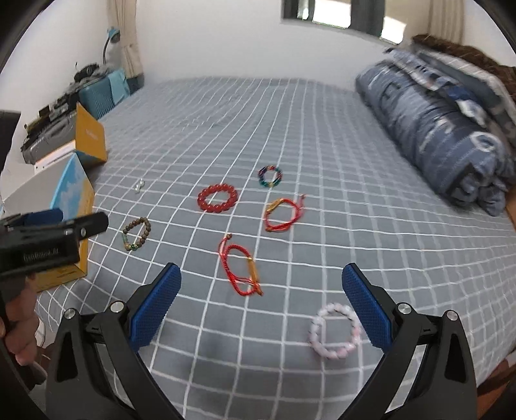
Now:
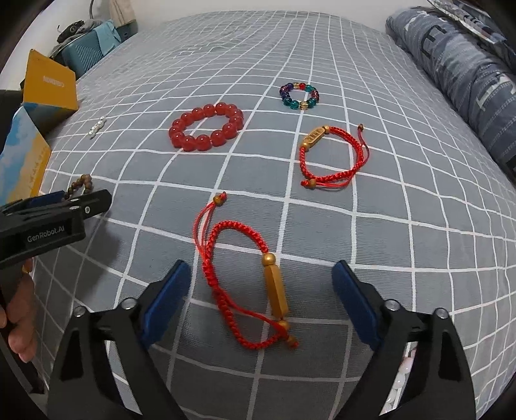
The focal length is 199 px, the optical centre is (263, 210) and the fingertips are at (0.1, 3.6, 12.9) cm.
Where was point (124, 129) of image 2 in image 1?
[163, 192]
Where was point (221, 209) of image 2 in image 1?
[229, 240]
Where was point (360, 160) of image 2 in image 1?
[297, 216]
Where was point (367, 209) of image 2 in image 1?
[298, 240]
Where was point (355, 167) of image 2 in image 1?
[293, 220]
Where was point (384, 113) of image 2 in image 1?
[325, 181]
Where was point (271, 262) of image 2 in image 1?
[251, 260]
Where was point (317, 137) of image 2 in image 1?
[275, 205]
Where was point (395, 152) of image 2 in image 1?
[323, 209]
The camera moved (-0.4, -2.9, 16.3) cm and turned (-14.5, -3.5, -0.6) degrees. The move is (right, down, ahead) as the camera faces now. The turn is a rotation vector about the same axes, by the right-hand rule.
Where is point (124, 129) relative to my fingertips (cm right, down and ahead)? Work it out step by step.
Same point in image 1: (163, 192)
Lens distortion: too large to triangulate
Depth ≈ 18.4 cm
Right of the camera ≈ -16.9 cm
Down from the camera ≈ -9.9 cm
Offset = (right, down, depth) − fingertips = (-16.9, -9.9, 18.4) − (0.1, 3.6, 12.9) = (-17.0, -13.5, 5.5) cm
Would the fingertips close on that exact spot? no
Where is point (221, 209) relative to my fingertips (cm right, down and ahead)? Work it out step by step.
Same point in image 1: (229, 240)
Lens distortion: small
Corrected for the turn = (229, 240) rotated by (14.5, 3.5, 0.6) degrees = (242, 189)
Disparity in x = 242 − 221 = 21 px
Pixels from centre = 242 − 263 = -21 px
Depth = (focal length × move right − pixels from centre × move ahead) / disparity = (199 × (-0.4) − (-21) × 16.3) / 21 = (-79.6 − (-342.3)) / 21 = 262.7 / 21 = 12.5 cm
Right of the camera = (x − centre x) × depth / focal length = (221 − 263) × 12.5 / 199 = -2.6 cm
Down from the camera = (y − centre y) × depth / focal length = (209 − 210) × 12.5 / 199 = -0.1 cm
Offset = (right, down, depth) − fingertips = (-2.6, -0.1, 12.5) − (0.1, 3.6, 12.9) = (-2.7, -3.7, -0.4) cm
Would the fingertips close on that exact spot? no
